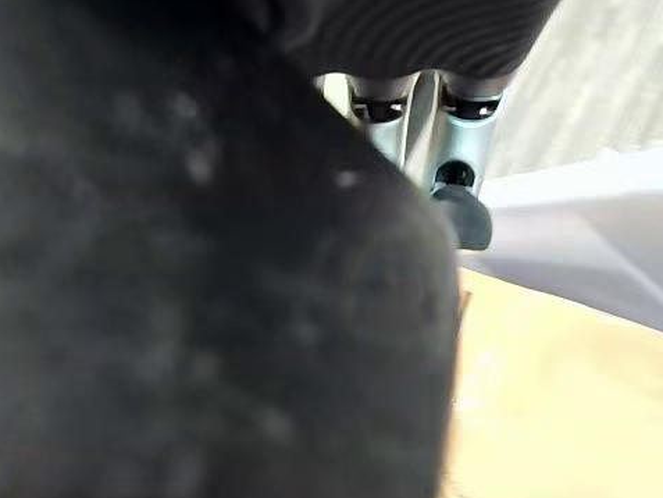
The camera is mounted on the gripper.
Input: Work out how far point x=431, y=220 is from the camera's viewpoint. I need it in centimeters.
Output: 7.2 centimeters
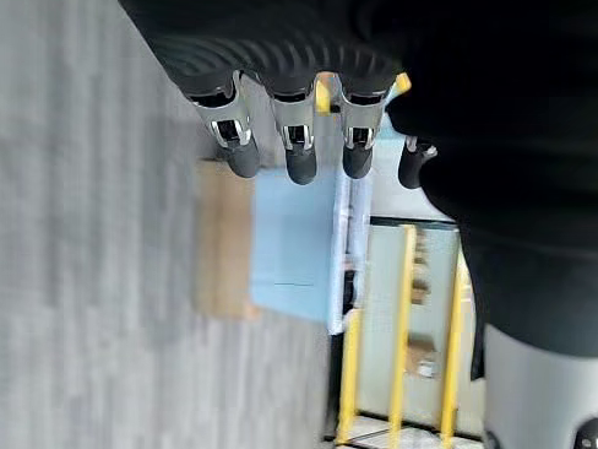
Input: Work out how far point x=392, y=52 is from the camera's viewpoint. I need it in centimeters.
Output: 6.3 centimeters
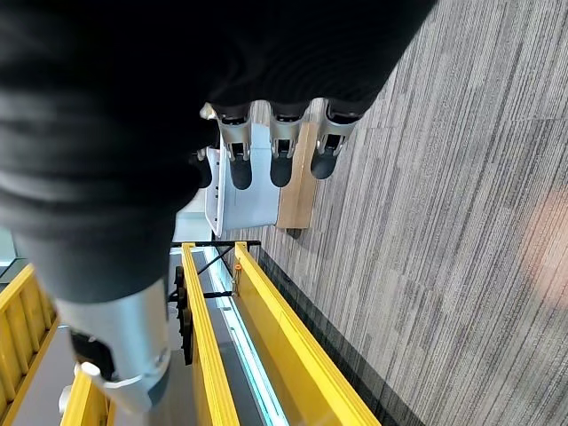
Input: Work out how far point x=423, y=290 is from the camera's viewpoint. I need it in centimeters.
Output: 68.2 centimeters
